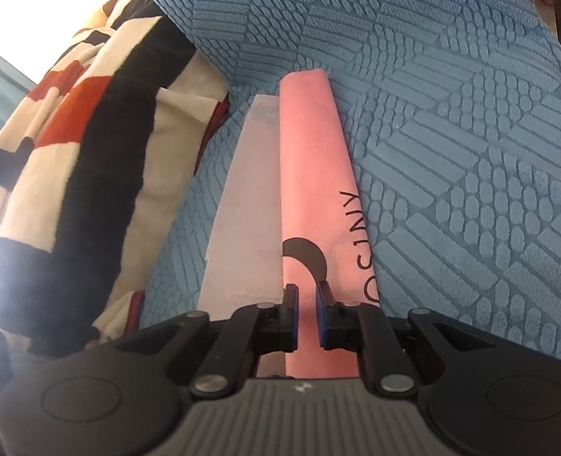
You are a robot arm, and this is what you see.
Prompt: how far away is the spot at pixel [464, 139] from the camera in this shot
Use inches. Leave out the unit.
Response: 6.5

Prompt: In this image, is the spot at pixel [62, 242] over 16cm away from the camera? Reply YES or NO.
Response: YES.

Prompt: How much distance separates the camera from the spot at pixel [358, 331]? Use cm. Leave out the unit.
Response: 9.0

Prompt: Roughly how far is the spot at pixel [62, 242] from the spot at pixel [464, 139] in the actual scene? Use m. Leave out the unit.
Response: 0.353

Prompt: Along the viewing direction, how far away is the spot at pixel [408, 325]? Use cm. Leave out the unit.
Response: 8.5

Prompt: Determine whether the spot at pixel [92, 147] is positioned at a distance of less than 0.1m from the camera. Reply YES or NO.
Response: NO.

